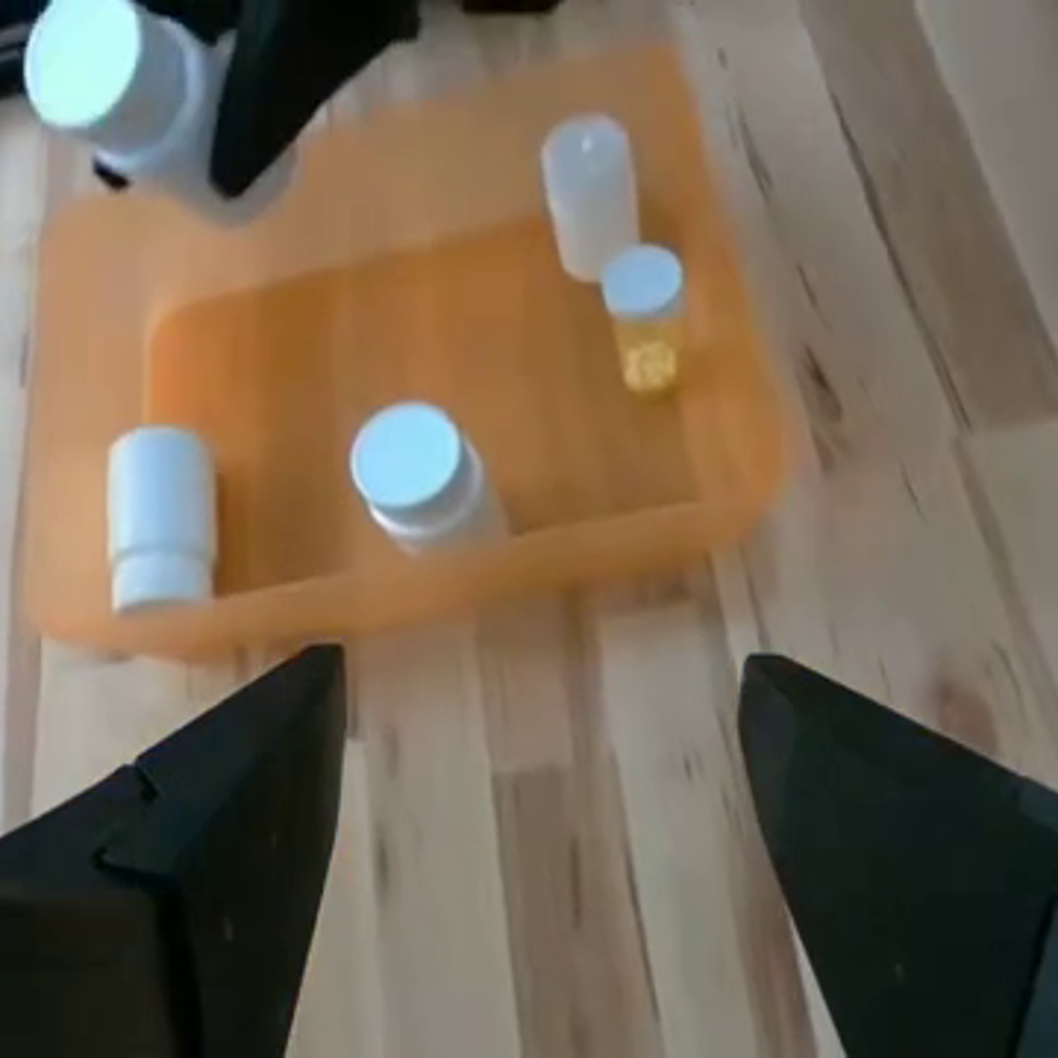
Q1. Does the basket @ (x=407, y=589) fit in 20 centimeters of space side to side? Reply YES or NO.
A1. NO.

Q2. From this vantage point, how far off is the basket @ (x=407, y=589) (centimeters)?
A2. About 32.4 centimeters.

